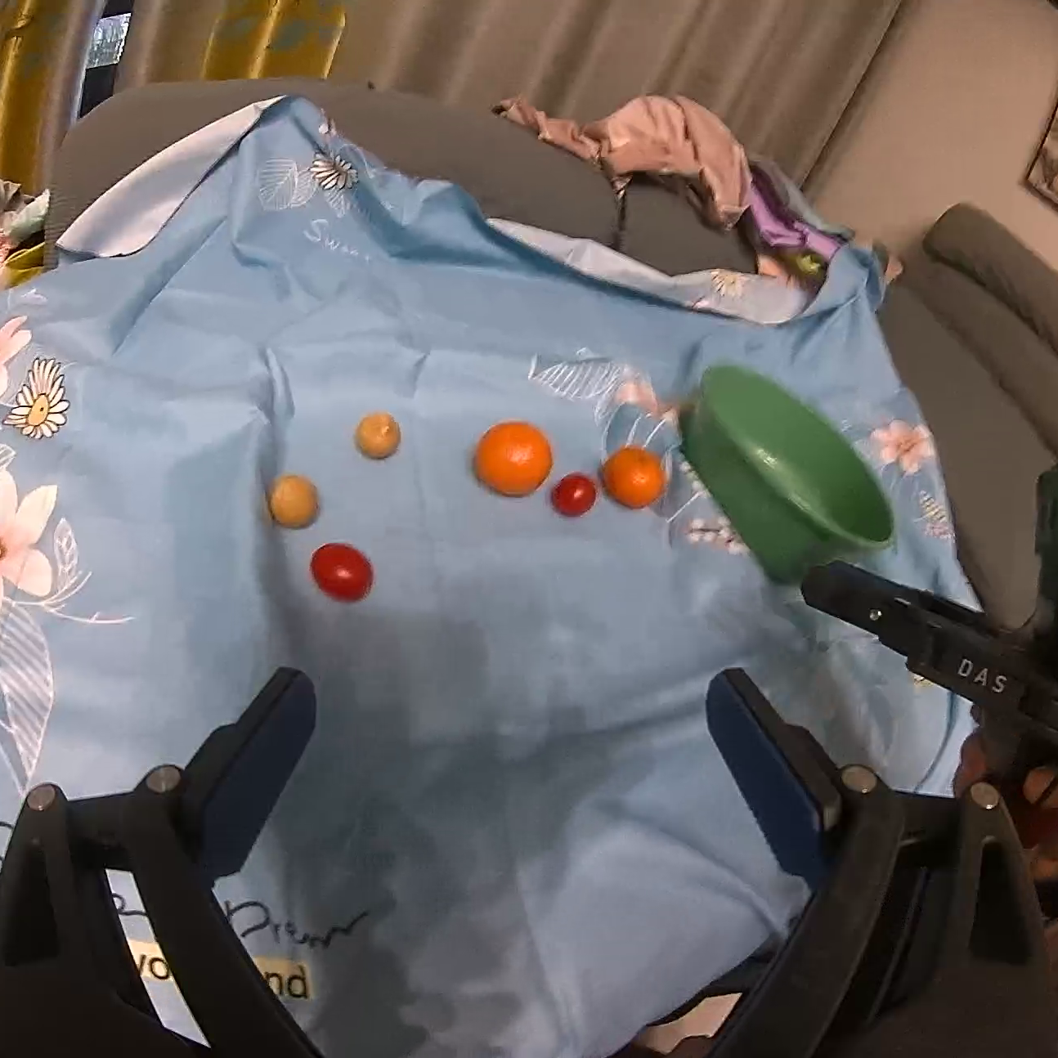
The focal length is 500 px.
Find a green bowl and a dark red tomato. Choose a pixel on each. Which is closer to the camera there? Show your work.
Green bowl: at (730, 441), depth ≈ 30.4 cm
Dark red tomato: at (340, 570), depth ≈ 21.2 cm
Comparison: 21.2 < 30.4
Closer to the camera: dark red tomato
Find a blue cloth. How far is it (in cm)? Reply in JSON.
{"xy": [513, 850], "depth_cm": 16.4}
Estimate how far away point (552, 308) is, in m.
0.528
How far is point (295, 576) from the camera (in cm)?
21.7
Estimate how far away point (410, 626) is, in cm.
22.6
